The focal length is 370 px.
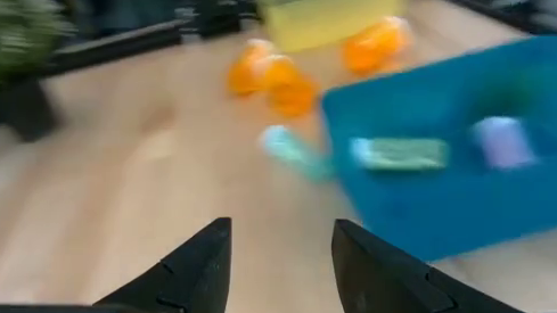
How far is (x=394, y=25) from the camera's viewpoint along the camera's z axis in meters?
0.44

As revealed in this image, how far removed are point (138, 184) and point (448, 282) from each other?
0.32 m

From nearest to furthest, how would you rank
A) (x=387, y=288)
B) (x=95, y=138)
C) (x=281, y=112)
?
(x=387, y=288), (x=281, y=112), (x=95, y=138)

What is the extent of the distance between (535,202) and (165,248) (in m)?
0.23

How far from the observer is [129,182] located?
1.132 ft

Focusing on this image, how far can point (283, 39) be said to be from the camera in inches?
20.64

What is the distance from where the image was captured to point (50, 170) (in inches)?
15.24

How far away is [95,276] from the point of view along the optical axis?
25.6 centimetres

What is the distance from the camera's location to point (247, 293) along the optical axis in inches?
8.95

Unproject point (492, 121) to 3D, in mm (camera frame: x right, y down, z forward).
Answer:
(156, -25, 282)

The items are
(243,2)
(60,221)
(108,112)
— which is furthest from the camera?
(243,2)

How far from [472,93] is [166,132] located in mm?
301

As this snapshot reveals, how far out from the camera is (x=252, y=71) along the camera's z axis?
0.44 m

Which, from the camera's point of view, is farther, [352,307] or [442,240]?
[442,240]

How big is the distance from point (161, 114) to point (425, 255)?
0.34m

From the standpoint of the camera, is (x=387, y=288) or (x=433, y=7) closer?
(x=387, y=288)

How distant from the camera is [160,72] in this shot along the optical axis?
57.1cm

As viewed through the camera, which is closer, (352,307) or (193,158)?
(352,307)

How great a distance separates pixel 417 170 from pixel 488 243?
0.08 metres

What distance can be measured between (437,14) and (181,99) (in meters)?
0.39

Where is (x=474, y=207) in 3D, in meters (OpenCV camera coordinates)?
(0.101, 0.027, 0.196)

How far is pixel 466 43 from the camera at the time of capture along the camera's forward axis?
1.518ft

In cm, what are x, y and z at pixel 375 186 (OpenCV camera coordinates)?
(4.9, 1.5, 19.3)
